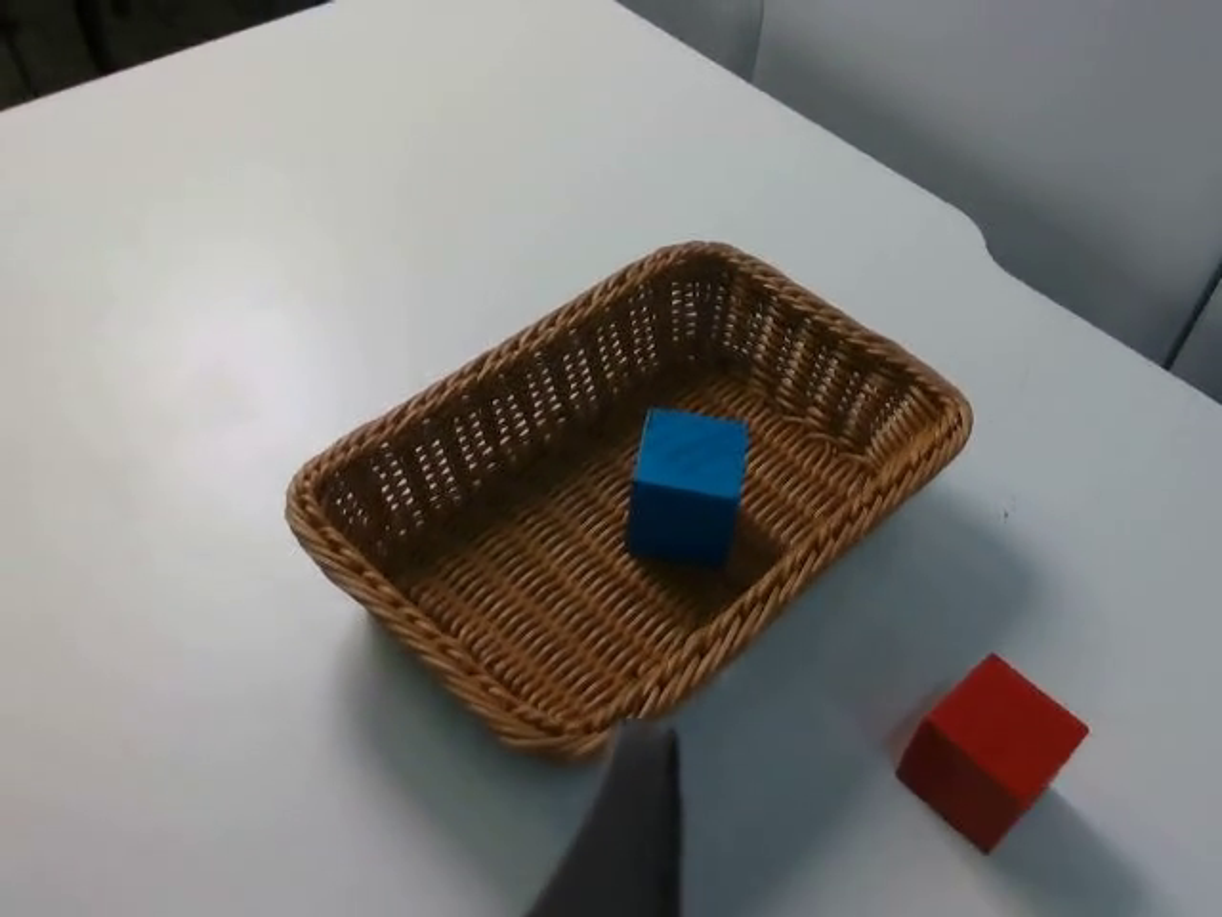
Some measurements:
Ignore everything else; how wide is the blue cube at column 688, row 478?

Roughly 4.9 cm

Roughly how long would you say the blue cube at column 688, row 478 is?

Roughly 7.2 cm

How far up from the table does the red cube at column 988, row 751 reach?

Roughly 5.1 cm

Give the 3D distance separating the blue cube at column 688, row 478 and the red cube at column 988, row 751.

Roughly 17.1 cm

